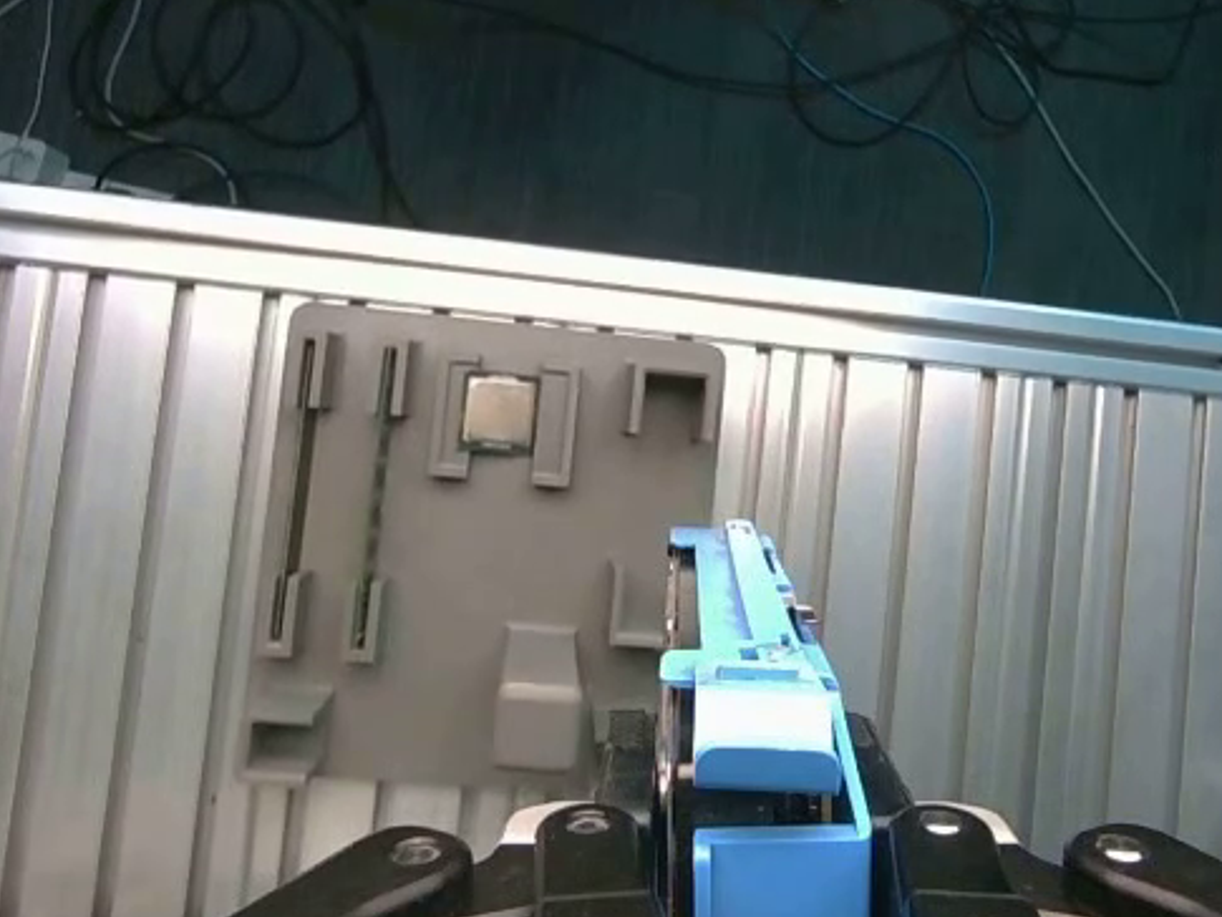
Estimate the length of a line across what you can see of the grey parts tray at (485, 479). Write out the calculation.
True size ≈ 21.6 cm
Edges: (460, 785), (508, 327)
Size in pixels = √((508 − 460)² + (785 − 327)²) = 461 px
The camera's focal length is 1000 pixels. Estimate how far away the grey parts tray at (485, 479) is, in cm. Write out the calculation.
Depth = focal length × true size ÷ size in pixels = 1000 × 21.6 ÷ 461 = 46.9 cm
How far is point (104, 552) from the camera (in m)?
0.455
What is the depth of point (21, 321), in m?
0.457
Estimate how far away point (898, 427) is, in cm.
50.9
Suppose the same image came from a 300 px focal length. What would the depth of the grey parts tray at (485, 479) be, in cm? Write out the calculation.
Depth = focal length × true size ÷ size in pixels = 300 × 21.6 ÷ 461 = 14.1 cm
